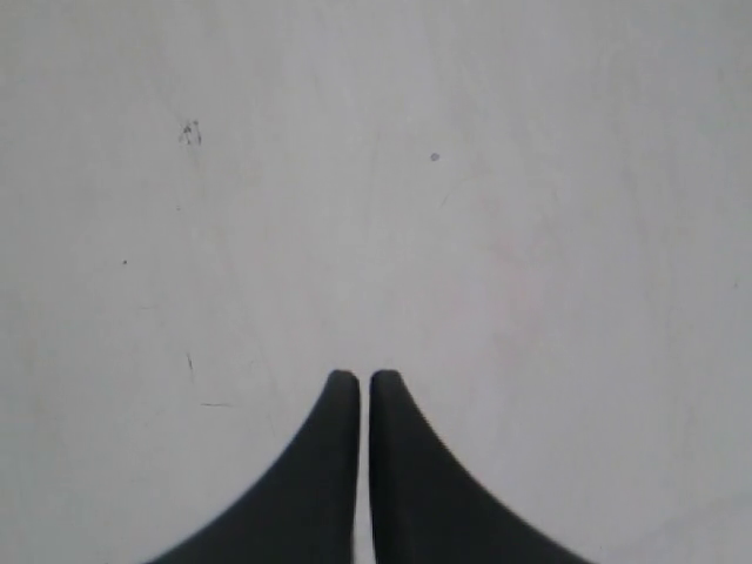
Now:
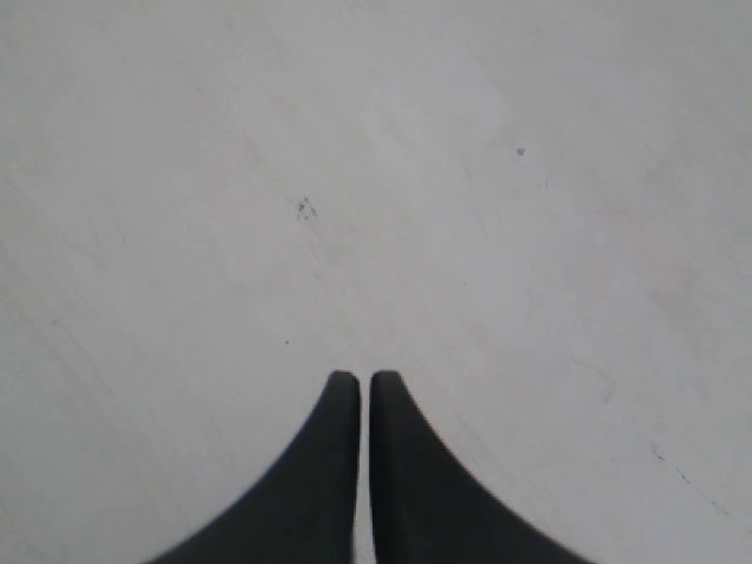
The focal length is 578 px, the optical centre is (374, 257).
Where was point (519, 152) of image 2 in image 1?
[433, 157]
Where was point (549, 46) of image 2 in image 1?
[509, 56]
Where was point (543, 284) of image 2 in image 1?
[402, 294]
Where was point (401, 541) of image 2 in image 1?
on the gripper
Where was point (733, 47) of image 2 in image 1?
[684, 128]
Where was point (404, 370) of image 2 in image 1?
[235, 330]
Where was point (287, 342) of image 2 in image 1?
[124, 264]
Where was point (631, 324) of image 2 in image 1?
[466, 358]
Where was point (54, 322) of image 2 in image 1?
out of view
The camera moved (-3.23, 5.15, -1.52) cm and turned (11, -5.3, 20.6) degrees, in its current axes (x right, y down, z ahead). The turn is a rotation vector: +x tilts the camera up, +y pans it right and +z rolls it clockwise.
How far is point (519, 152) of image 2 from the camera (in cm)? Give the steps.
Match in image 1: (433, 157)
Lens distortion: small
With the camera's turn undone = (433, 157) rotated by (-11, 5.3, -20.6) degrees = (466, 242)
Parallax in y = 242 - 152 = 90 px
Pixels from centre = 242 - 257 = -15 px
Depth = (focal length · move down - pixels from centre · move ahead) / parallax = (578 · 5.15 - (-15) · (-1.52)) / 90 = (2976.7 - 22.8) / 90 = 2953.9 / 90 = 32.8 cm
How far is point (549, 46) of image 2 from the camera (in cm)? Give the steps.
Match in image 1: (509, 56)
Lens distortion: small
With the camera's turn undone = (509, 56) rotated by (-11, 5.3, -20.6) degrees = (499, 127)
Parallax in y = 127 - 46 = 81 px
Pixels from centre = 127 - 257 = -130 px
Depth = (focal length · move down - pixels from centre · move ahead) / parallax = (578 · 5.15 - (-130) · (-1.52)) / 81 = (2976.7 - 197.6) / 81 = 2779.1 / 81 = 34.3 cm
